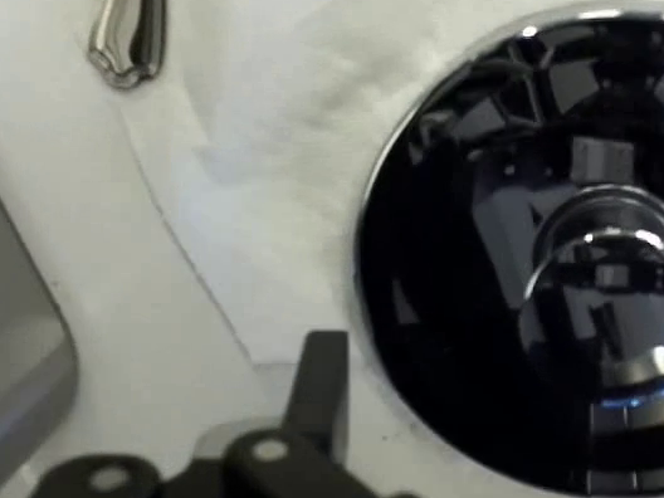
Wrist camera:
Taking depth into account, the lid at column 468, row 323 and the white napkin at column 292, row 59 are 8 centimetres apart.
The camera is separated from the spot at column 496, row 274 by 23 centimetres.
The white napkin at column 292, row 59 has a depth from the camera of 24 centimetres.
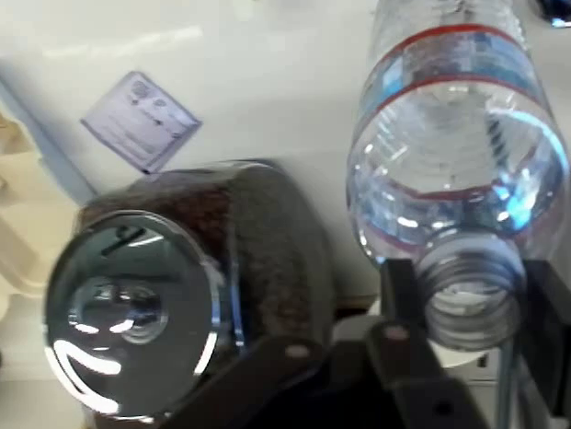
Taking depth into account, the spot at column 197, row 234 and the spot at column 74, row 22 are 17 centimetres apart.
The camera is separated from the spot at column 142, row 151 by 54 centimetres.
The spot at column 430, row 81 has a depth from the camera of 18 centimetres.
